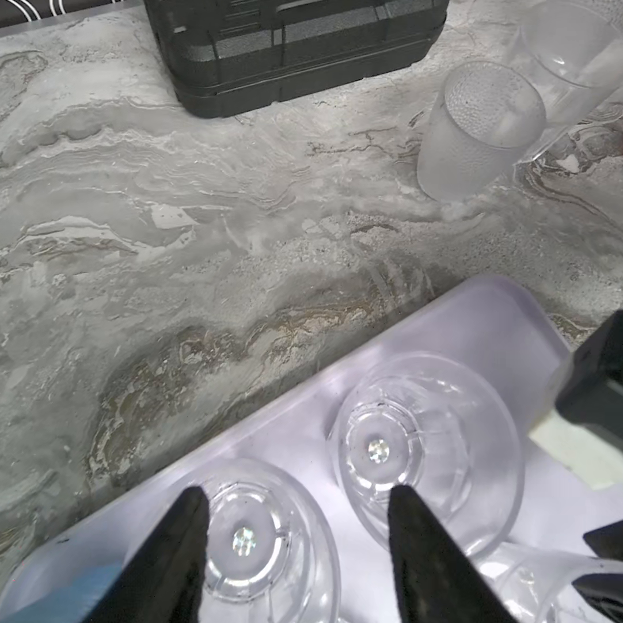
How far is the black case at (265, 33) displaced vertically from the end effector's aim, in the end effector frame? 116 mm up
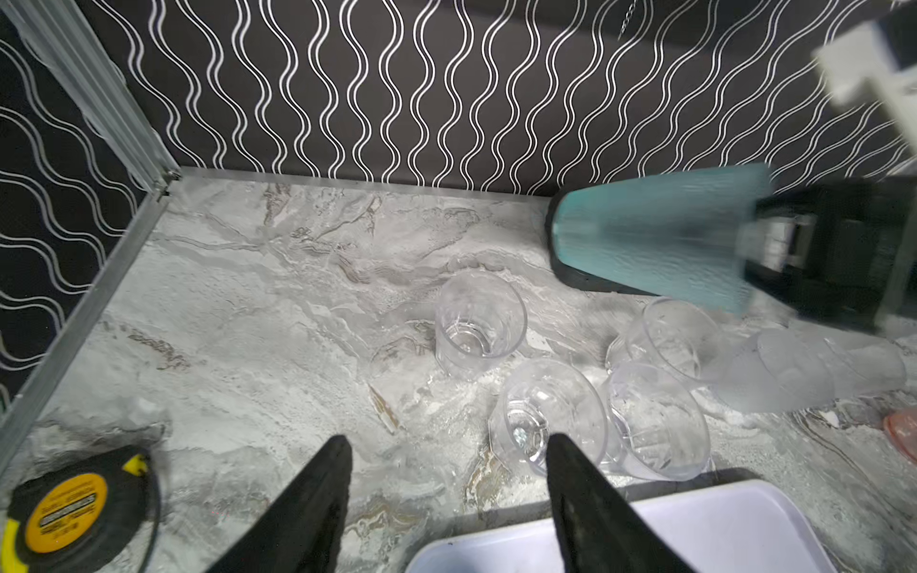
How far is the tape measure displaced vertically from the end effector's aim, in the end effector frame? 147 mm down
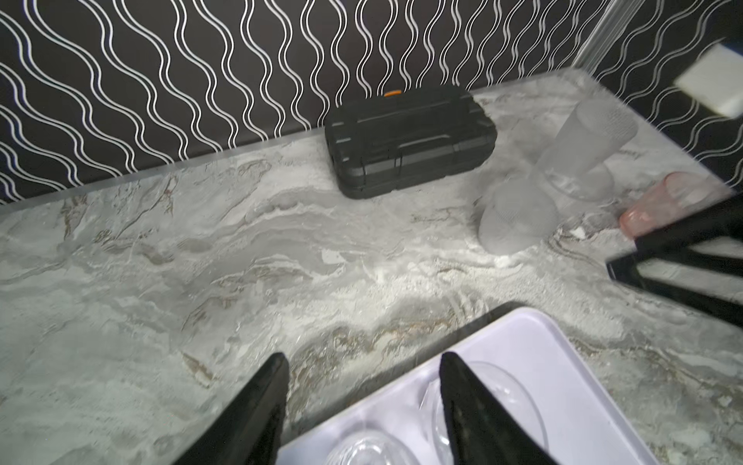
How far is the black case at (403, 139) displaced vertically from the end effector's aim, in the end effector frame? 16 mm up
